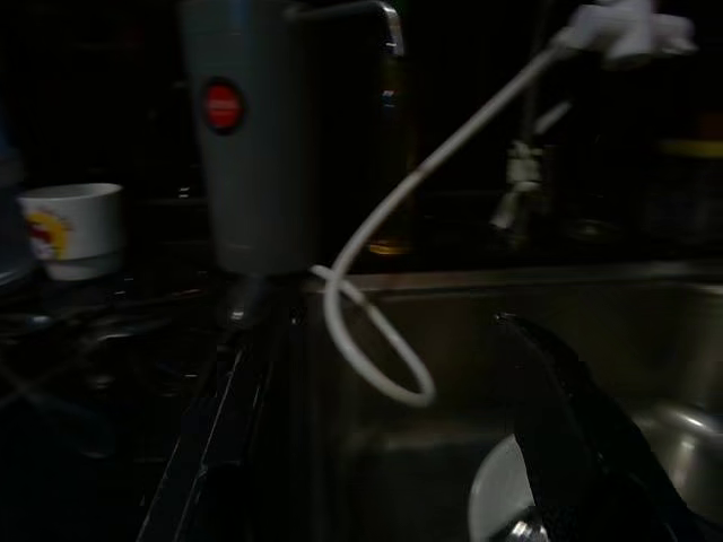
(1) Estimate the distance from the camera to the spot at pixel x=670, y=386. Round it. Don't use digits.
Solution: Fifty-two centimetres.
(2) camera to the spot at pixel x=385, y=350 longer than camera to the spot at pixel x=334, y=271? (Y/N)
Solution: Y.
(3) Work out how far the spot at pixel x=289, y=41 is from the camera's viewpoint. Round it. Don't use digits.
Solution: Thirty-seven centimetres.
